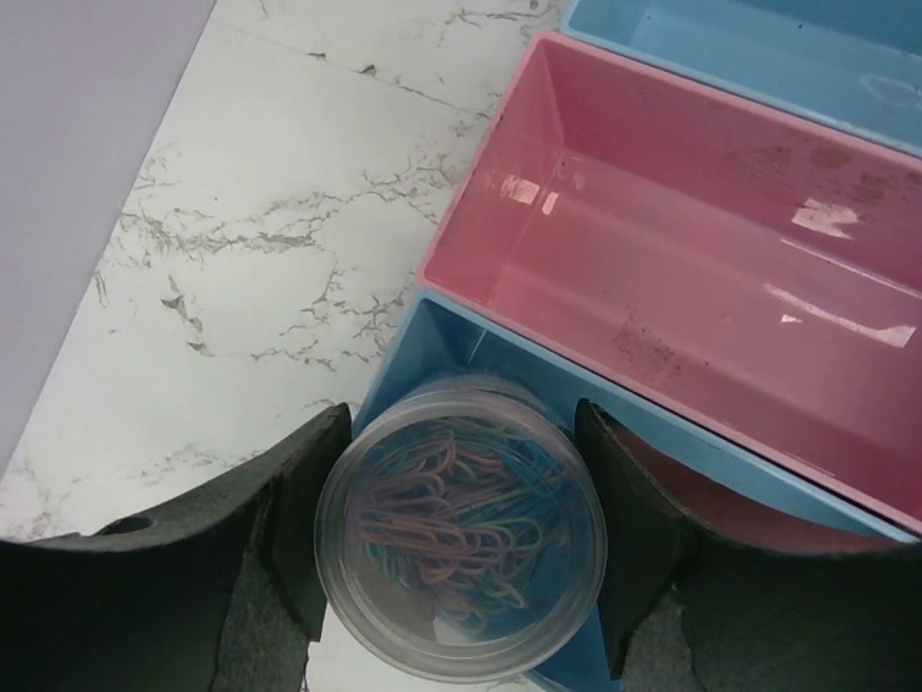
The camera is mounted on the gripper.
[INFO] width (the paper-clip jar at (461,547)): 2.3in
